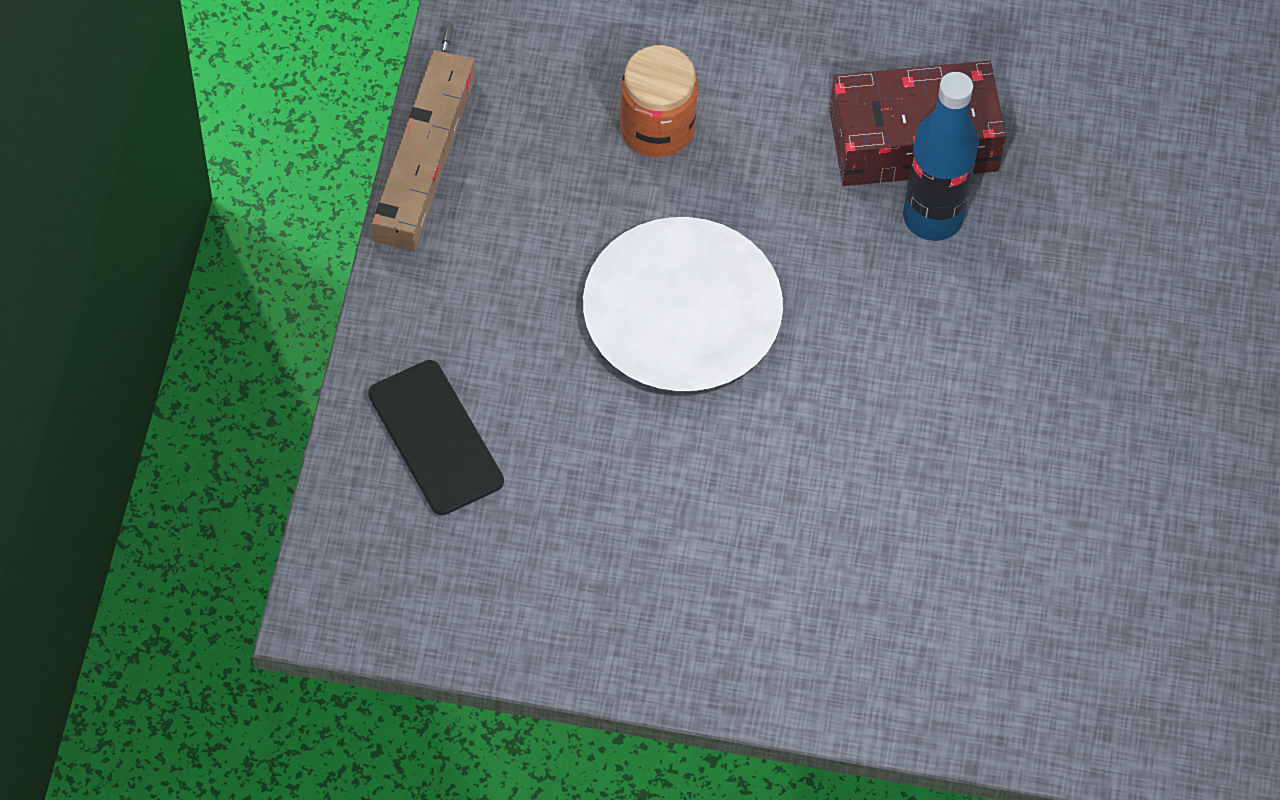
line length the bottle near column 942, row 163 to the jar near column 658, row 101 ... 0.28 m.
point-to-point distance the spot at pixel column 308, row 407–the phone near column 436, row 437 ... 1.04 m.
depth at the bottle near column 942, row 163 ... 3.43 m.
the box near column 895, row 115 / the spot at pixel column 448, row 793 distance ... 1.10 m.
est. distance the spot at pixel column 1244, row 435 to the spot at pixel column 868, row 89 ... 0.49 m.
distance from camera to the jar near column 658, row 101 ... 3.50 m.
Distance (the spot at pixel column 78, row 248, the spot at pixel column 183, row 360) ... 0.59 m.
the box near column 895, row 115 or the spot at pixel column 308, row 407 farther away ... The spot at pixel column 308, row 407.
